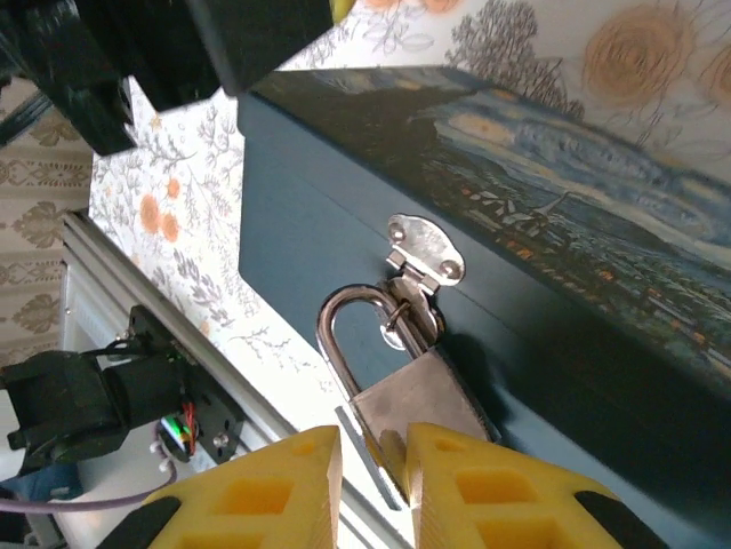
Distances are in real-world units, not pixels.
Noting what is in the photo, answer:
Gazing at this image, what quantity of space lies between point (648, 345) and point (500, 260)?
0.097 ft

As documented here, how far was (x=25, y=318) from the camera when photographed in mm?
626

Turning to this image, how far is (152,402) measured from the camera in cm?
40.7

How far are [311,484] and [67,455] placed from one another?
37.5cm

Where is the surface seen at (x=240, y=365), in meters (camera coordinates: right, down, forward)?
(-0.113, 0.080, 0.394)

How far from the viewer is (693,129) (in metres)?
0.180

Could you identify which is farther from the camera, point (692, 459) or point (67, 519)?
point (67, 519)

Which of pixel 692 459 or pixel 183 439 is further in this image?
pixel 183 439

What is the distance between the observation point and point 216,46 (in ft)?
0.362

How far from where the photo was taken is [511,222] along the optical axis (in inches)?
3.98

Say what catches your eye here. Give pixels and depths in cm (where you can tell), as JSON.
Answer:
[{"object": "small silvery hasp", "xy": [424, 249], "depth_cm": 10.3}, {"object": "box", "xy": [332, 206], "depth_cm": 12.2}, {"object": "thin grey metal strip", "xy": [362, 447]}]

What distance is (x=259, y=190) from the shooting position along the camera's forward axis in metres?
0.146

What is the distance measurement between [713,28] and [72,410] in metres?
0.450

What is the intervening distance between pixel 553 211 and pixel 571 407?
0.161 feet

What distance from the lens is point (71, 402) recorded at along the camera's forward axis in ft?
1.137

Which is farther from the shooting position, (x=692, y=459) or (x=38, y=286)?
(x=38, y=286)

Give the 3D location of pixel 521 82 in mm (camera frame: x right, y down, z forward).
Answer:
(75, -94, 218)

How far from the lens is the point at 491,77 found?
0.746 ft
